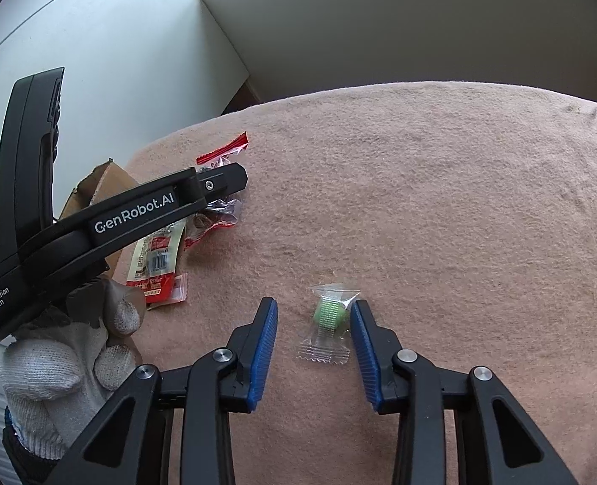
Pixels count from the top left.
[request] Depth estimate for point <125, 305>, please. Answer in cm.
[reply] Roughly 11.4 cm
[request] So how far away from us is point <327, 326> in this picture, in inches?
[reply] Roughly 4.8 in
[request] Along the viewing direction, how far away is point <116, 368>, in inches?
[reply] Roughly 3.9 in
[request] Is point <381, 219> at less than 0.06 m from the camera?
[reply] No
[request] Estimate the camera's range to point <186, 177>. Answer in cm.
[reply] Roughly 9.8 cm
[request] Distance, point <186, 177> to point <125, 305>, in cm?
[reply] Roughly 7.7 cm
